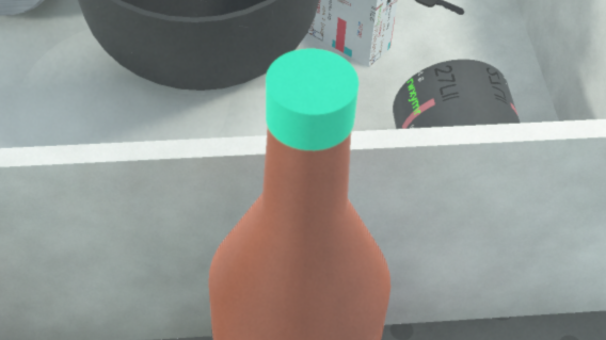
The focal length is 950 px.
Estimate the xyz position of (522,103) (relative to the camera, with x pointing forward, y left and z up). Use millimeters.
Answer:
(722, -166, 50)

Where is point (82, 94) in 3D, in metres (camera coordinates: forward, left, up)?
(0.633, 0.147, 0.050)

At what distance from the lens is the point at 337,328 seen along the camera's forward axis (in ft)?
1.20

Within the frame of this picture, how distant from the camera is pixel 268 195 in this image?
33.9 centimetres

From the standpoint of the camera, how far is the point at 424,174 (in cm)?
48.3

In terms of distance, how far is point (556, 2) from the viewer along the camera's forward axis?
708 millimetres

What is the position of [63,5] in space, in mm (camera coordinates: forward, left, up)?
(669, 168, 115)

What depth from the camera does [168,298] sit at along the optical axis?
54.9 centimetres

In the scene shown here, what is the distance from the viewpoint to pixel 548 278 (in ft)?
1.88

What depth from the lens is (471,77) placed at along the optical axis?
62.2cm

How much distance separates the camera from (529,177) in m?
0.49

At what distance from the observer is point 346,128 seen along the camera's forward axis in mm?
309
